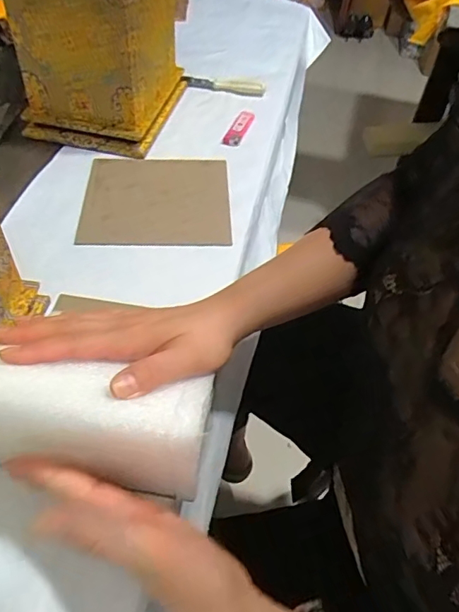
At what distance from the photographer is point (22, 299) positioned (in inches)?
16.75

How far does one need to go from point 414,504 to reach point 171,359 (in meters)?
0.163

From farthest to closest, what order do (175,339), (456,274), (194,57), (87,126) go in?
(194,57) > (87,126) > (175,339) > (456,274)

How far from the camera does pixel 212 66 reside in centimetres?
77.7

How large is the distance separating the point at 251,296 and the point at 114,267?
186 millimetres

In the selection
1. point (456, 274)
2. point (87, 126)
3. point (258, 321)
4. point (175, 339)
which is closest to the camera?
point (456, 274)

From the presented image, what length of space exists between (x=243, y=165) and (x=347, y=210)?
0.219 m

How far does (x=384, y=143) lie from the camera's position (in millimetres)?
1671

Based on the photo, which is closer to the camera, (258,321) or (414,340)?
(414,340)

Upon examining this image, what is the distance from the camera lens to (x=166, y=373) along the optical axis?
1.072 feet

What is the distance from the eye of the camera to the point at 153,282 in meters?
0.529

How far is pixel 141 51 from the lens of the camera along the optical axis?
0.558 m

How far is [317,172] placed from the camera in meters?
1.971

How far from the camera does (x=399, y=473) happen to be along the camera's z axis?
0.926 feet

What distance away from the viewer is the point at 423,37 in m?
1.015

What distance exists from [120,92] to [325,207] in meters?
1.519

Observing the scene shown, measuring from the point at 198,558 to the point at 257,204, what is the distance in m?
0.416

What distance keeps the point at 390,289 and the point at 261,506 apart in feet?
2.853

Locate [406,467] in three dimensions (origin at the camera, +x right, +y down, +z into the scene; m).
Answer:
(0.096, 0.088, 0.278)

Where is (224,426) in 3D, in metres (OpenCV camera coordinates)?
(-0.005, 0.116, 0.481)

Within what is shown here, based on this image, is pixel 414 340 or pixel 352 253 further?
pixel 352 253

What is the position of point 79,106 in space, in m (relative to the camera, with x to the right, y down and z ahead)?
(-0.185, -0.246, 0.590)
